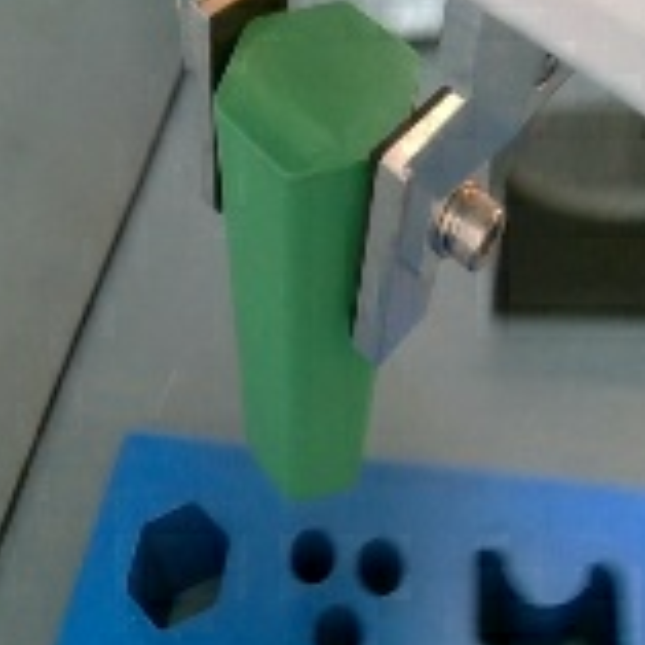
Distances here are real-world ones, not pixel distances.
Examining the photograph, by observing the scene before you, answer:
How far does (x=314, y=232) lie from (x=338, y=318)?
0.079ft

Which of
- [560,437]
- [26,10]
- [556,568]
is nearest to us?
[556,568]

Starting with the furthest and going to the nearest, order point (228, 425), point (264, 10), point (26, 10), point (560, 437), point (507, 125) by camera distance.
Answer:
point (26, 10) > point (228, 425) > point (560, 437) > point (264, 10) > point (507, 125)

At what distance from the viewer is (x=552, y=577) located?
23.8cm

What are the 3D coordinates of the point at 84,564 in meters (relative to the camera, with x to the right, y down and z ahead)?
(-0.099, 0.076, 0.257)

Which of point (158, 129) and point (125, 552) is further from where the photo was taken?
point (158, 129)

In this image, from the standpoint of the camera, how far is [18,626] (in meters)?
0.30

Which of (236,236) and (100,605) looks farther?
(100,605)

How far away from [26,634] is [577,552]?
24.8 centimetres

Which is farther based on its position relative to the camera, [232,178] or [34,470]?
[34,470]

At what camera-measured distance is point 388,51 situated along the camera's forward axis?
0.13m

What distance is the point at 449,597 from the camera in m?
0.24

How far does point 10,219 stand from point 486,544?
1.014ft

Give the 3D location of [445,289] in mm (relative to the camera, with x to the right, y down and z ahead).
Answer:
(72, -14, 391)

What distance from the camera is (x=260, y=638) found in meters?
0.23

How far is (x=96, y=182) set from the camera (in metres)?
0.44

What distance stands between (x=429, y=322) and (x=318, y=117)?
0.26 meters

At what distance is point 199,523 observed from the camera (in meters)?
0.27

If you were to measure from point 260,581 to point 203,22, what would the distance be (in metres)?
0.17

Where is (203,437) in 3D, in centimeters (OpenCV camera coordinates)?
(-6.6, 4.8, 34.9)

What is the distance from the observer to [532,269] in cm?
35.4

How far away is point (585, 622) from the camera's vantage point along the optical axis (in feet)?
0.85

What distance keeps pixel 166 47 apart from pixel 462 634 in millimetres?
445
